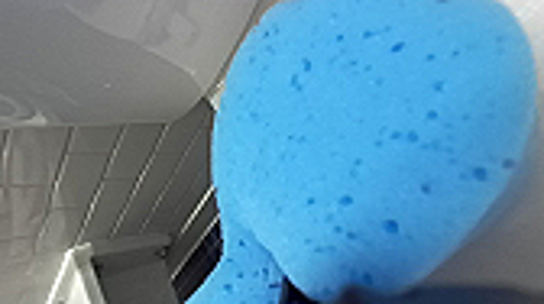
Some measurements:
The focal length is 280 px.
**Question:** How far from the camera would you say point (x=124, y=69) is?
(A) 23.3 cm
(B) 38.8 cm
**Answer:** A

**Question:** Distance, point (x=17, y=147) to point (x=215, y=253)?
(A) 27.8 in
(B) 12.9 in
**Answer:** A

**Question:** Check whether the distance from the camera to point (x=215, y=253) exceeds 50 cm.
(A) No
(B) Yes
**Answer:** B

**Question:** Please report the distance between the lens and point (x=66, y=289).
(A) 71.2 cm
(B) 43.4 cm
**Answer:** A

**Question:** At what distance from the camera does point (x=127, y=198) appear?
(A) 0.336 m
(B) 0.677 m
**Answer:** B

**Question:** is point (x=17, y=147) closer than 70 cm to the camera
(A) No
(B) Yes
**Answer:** B

